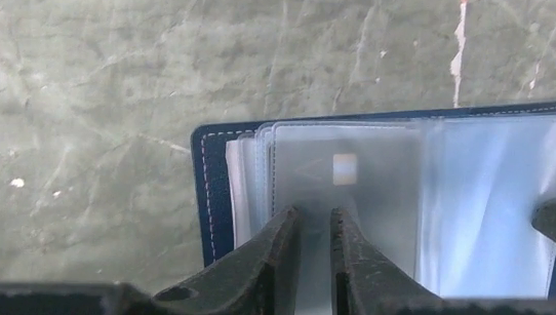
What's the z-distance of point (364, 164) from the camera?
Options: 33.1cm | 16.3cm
16.3cm
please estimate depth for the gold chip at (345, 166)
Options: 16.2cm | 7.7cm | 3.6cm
16.2cm
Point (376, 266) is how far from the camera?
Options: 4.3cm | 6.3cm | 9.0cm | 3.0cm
9.0cm
